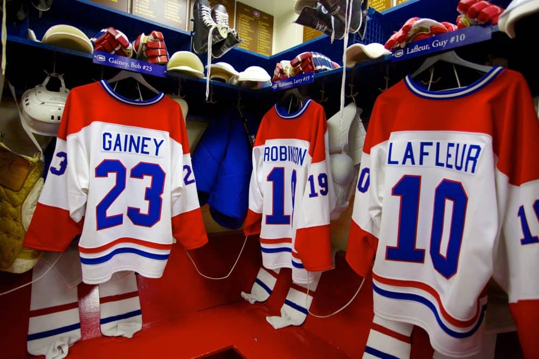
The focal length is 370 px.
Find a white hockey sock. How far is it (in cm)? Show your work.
Pixel: (120, 306)
Endpoints: (119, 273), (121, 335)
Apparent size = √((121 − 119)² + (335 − 273)²) = 62 px
True size ≈ 31.5 cm
Depth = focal length × true size ÷ apparent size = 370 × 31.5 ÷ 62 = 188.0 cm
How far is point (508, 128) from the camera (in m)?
1.144
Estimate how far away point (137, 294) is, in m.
1.913
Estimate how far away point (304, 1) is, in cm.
160.6
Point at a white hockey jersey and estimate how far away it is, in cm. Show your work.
Pixel: (118, 185)
Endpoints: (105, 281), (123, 97)
Apparent size = √((123 − 105)² + (281 − 97)²) = 185 px
True size ≈ 82.6 cm
Depth = focal length × true size ÷ apparent size = 370 × 82.6 ÷ 185 = 165.2 cm
